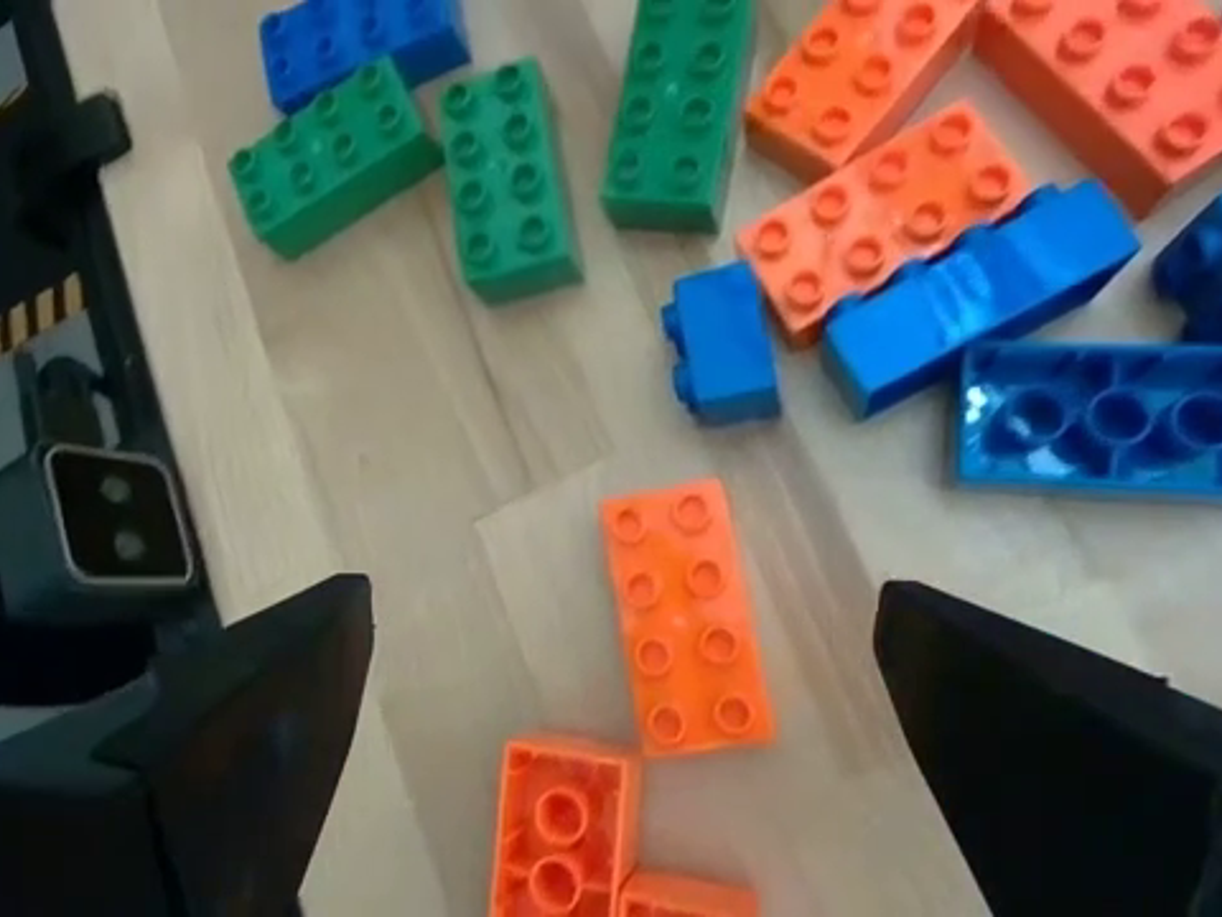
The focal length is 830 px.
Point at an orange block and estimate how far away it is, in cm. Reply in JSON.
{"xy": [686, 612], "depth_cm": 19.9}
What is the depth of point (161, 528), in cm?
25.2
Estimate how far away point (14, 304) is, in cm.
145.2
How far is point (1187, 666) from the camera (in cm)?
18.4
